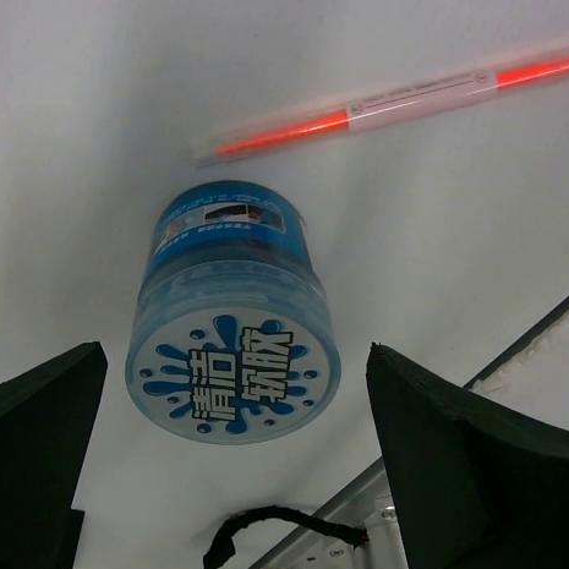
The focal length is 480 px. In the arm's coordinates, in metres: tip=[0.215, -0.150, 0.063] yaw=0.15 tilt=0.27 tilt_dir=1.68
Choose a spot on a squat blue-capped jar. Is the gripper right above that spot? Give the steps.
Squat blue-capped jar: pixel (233, 364)
Going straight down, the gripper lands at: (231, 353)
Offset right in the image: about 0.001 m
Offset up in the image: about 0.006 m (as if seen from straight overhead; perspective puts the point's pixel below the landing spot)
Image right, in the arm's axes = (cos(yaw), sin(yaw)) = (cos(0.15), sin(0.15)) = (0.989, 0.149)
Image up, in the arm's axes = (-sin(yaw), cos(yaw)) = (-0.149, 0.989)
Move = offset right * image right + offset up * image up = 0.001 * (0.989, 0.149) + 0.006 * (-0.149, 0.989) = (0.000, 0.006) m
New position = tip + move = (0.215, -0.150) + (0.000, 0.006) = (0.215, -0.144) m
Length of the move = sqrt(0.000^2 + 0.006^2) = 0.006 m
Lined up (within 0.02 m)? 0.006 < 0.02, so yes
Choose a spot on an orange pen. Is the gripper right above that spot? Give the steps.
Orange pen: pixel (415, 100)
Going straight down, the gripper lands at: (231, 353)
Offset right in the image: about 0.063 m
Offset up in the image: about 0.062 m
Image right, in the arm's axes = (cos(yaw), sin(yaw)) = (cos(0.15), sin(0.15)) = (0.989, 0.149)
Image up, in the arm's axes = (-sin(yaw), cos(yaw)) = (-0.149, 0.989)
Move = offset right * image right + offset up * image up = 0.063 * (0.989, 0.149) + 0.062 * (-0.149, 0.989) = (0.053, 0.071) m
New position = tip + move = (0.215, -0.150) + (0.053, 0.071) = (0.268, -0.079) m
Length of the move = sqrt(0.053^2 + 0.071^2) = 0.089 m
Lined up (within 0.02 m)? 0.089 >= 0.02, so no
